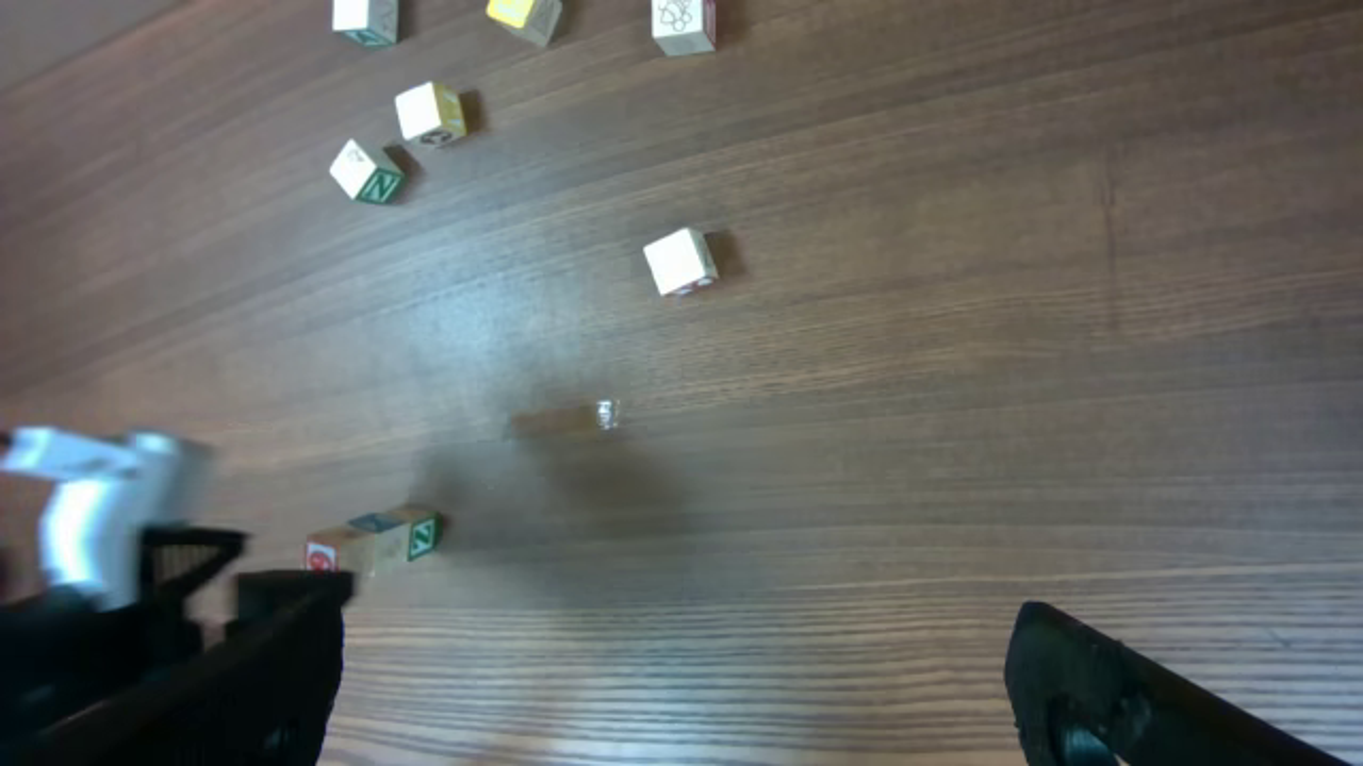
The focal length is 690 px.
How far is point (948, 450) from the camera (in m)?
0.390
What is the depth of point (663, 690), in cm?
45.6
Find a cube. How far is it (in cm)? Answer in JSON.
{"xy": [678, 254], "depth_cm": 40.4}
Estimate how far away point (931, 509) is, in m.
0.395
